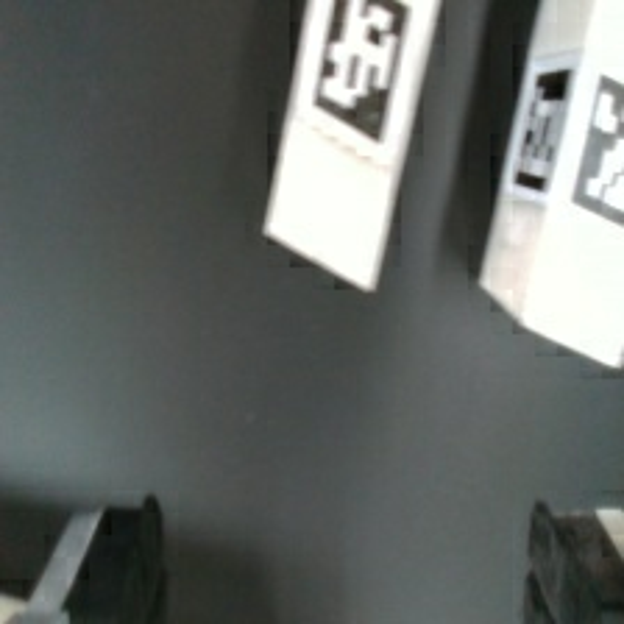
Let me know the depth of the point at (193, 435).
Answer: Maybe 15.6 cm.
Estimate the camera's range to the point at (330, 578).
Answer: 16.5 cm.
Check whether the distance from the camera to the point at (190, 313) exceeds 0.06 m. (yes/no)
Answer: yes
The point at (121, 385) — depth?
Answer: Close to 15.2 cm.
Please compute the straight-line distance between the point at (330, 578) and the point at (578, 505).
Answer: Approximately 9.5 cm.
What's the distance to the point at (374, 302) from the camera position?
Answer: The point at (374, 302) sits about 15.3 cm away.
